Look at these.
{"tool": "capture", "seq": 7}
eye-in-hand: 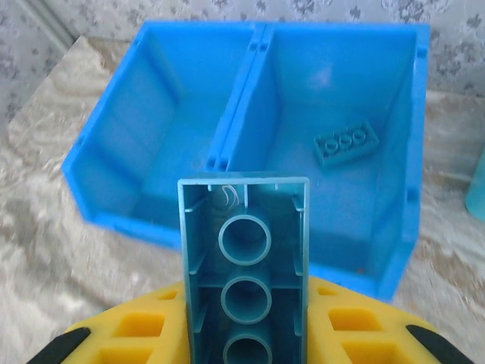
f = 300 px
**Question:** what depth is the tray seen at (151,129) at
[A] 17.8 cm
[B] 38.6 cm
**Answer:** B

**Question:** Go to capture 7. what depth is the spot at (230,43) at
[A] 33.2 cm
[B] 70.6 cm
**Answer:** A

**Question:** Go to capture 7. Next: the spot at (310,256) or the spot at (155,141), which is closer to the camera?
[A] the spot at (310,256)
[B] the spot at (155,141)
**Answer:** A

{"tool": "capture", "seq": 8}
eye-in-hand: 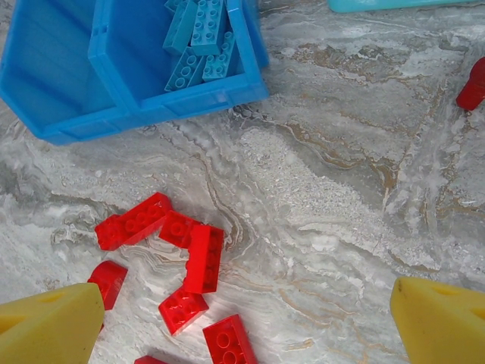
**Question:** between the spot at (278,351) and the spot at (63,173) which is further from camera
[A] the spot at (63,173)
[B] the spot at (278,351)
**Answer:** A

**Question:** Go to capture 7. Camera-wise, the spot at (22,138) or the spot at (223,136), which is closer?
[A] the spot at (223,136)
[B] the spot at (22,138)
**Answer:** A

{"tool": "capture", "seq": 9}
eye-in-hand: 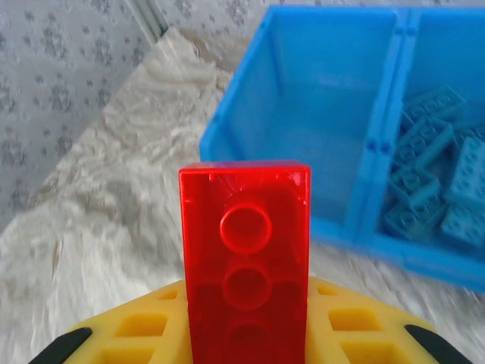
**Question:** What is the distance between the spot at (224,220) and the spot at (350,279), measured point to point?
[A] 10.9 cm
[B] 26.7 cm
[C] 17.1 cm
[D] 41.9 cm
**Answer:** B

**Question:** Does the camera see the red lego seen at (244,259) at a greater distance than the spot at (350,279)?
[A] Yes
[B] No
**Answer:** B

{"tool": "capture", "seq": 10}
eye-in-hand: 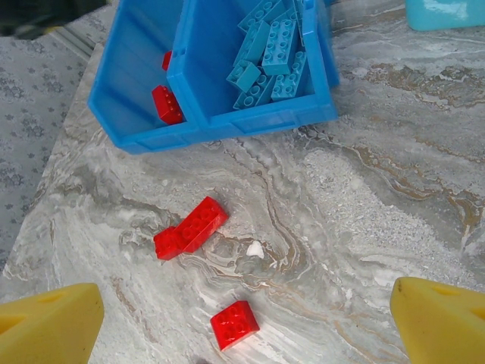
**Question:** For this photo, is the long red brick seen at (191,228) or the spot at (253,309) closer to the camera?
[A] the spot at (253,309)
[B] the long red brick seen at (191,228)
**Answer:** A

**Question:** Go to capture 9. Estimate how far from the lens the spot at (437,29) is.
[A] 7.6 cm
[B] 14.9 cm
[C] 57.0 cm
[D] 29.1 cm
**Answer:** D

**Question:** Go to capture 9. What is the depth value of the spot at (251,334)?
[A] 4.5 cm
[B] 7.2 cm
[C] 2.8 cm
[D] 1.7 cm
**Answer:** B

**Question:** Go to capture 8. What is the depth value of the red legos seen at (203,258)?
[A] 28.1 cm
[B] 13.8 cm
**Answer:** A

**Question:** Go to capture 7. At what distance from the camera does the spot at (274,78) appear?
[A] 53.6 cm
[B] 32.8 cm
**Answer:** B

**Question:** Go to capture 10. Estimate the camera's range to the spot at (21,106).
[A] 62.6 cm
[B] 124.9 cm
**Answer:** A

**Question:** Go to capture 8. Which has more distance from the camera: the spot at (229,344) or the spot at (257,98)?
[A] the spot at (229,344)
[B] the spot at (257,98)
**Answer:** B

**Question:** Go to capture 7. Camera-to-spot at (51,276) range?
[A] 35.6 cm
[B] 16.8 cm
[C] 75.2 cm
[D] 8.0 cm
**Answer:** A

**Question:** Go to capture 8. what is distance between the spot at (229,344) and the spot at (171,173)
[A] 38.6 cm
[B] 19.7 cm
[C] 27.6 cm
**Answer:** B

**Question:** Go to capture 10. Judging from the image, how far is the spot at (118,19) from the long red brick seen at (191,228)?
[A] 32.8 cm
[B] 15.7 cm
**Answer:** A

